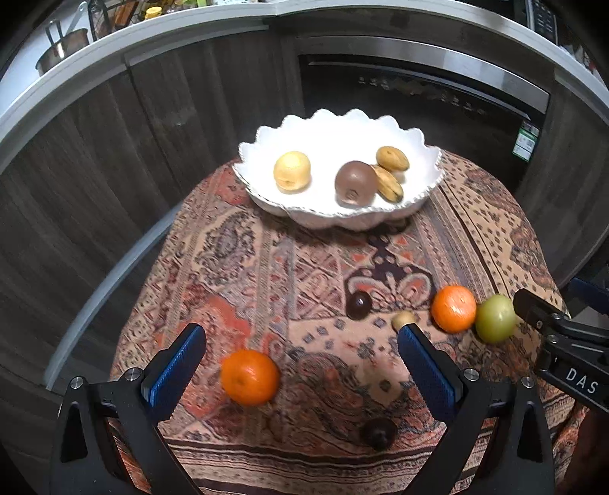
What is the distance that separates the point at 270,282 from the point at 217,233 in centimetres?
11.3

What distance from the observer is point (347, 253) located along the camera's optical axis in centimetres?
26.1

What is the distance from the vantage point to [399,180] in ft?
0.991

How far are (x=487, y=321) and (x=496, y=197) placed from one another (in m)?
0.263

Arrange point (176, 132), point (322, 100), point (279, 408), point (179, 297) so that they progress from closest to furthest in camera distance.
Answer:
point (279, 408) < point (179, 297) < point (176, 132) < point (322, 100)

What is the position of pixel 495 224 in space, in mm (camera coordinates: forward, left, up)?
(260, -290, 52)

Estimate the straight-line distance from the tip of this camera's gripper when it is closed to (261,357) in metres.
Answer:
0.065

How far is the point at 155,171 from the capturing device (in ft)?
1.185

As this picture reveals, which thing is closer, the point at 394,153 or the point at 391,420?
the point at 391,420

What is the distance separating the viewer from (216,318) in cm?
22.6

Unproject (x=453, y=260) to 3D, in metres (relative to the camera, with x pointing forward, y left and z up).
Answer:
(0.238, -0.181, -0.002)

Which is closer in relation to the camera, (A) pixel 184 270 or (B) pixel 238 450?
(B) pixel 238 450

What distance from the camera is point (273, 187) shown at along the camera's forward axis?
12.34 inches

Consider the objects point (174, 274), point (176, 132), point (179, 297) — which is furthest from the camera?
point (176, 132)

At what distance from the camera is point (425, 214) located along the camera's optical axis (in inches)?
11.23

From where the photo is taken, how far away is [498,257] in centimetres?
22.7

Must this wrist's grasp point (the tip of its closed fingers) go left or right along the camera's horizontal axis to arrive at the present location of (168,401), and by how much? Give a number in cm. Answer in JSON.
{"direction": "left", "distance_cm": 4.8}

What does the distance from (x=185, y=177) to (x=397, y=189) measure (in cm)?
40.5

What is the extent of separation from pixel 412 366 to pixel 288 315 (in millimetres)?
149

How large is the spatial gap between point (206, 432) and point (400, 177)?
0.382 meters

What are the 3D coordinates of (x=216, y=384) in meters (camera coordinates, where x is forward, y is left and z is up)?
(0.185, 0.080, -0.116)

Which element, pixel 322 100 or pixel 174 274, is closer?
pixel 174 274

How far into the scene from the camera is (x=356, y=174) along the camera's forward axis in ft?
0.867

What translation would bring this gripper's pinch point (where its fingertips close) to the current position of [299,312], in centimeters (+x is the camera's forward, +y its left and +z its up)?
(9.5, 0.2, -1.7)

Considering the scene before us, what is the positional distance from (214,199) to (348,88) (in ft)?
1.359

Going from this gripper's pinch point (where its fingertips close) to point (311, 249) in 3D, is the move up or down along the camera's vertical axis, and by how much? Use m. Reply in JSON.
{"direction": "up", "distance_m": 0.045}

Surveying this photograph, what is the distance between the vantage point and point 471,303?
0.564 ft
